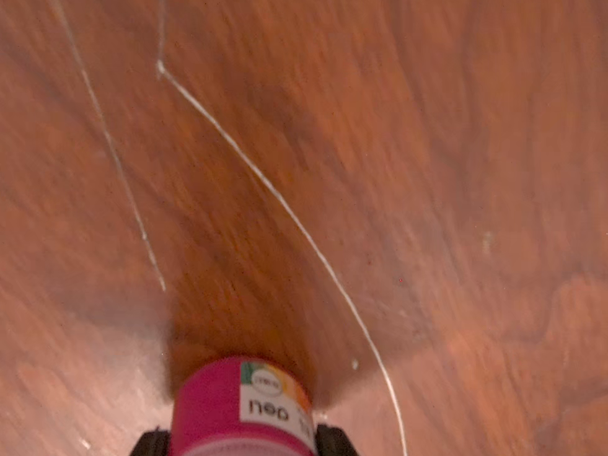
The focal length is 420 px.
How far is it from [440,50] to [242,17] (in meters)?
0.04

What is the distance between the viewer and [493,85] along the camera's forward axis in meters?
0.08

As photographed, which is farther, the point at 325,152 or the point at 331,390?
the point at 331,390

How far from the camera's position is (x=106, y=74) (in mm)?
71

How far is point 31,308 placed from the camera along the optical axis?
0.09 metres

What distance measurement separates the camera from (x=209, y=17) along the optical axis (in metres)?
0.07

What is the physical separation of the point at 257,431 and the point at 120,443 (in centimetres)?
5.2

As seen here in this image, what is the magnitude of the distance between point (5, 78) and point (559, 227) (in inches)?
4.34

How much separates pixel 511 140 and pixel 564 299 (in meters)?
0.04

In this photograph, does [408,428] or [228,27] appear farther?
[408,428]

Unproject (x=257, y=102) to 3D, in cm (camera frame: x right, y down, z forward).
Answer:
(-0.9, -2.1, 7.6)

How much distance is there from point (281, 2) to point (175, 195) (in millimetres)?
38

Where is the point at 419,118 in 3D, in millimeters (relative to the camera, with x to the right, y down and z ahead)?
(20, -19, 80)

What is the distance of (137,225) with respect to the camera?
3.22 inches

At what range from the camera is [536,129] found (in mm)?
83

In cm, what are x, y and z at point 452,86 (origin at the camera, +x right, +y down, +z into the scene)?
(2.6, -2.4, 7.9)

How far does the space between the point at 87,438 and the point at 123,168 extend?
69 mm

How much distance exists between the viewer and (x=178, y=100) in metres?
0.07

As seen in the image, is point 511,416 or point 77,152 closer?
point 77,152

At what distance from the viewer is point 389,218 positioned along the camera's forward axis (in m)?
0.09

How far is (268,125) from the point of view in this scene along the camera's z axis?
0.08 metres
